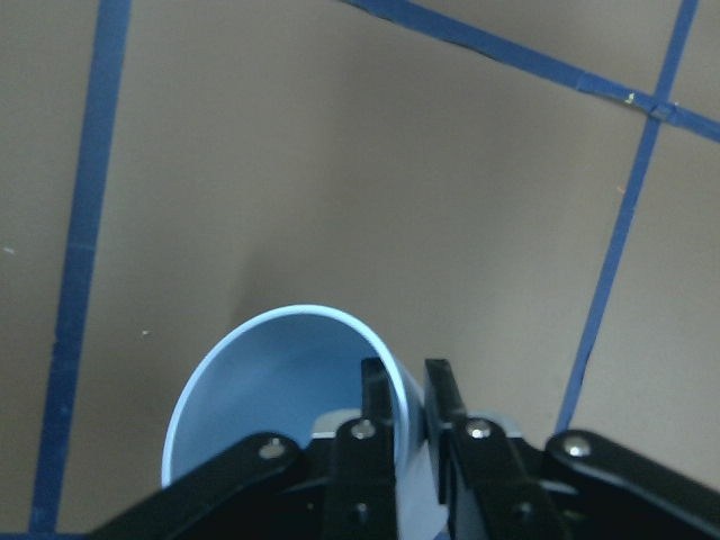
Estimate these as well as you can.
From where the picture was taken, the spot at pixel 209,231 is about 20.7 cm away.
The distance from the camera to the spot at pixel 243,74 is 20.0 cm.
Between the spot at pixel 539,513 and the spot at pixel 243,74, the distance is 17.9 cm.
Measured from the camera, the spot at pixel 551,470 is 10.4 cm away.
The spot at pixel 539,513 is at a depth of 8.1 cm.
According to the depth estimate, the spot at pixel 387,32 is 21.4 cm from the camera.
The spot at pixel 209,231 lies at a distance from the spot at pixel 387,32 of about 10.8 cm.
